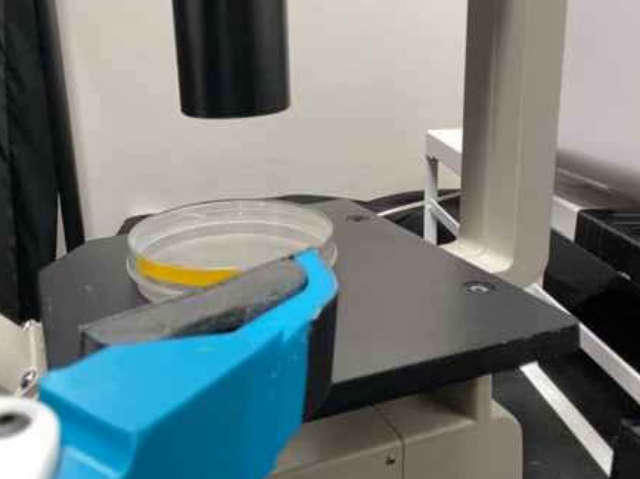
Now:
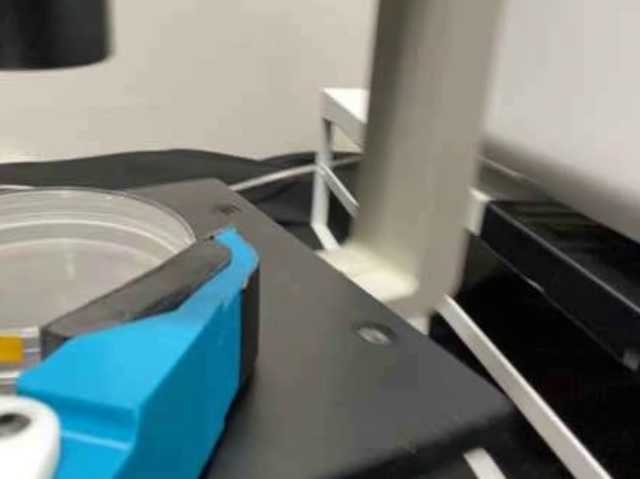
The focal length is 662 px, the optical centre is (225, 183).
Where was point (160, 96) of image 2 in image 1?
[274, 149]
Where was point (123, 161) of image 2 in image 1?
hidden
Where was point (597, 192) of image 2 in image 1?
out of view
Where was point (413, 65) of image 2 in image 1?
[493, 97]
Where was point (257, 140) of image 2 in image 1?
[369, 184]
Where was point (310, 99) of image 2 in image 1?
[415, 142]
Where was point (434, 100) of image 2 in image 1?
[511, 121]
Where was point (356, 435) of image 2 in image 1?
[464, 336]
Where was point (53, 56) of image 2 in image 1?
[256, 106]
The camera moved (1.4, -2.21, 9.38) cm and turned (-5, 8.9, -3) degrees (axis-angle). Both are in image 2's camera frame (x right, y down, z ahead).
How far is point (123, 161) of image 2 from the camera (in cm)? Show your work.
Match in image 1: hidden, so can't triangulate
Estimated depth ≈ 96.0 cm
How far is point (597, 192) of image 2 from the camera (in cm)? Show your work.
Match in image 1: out of view, so can't triangulate
Estimated depth ≈ 29.9 cm
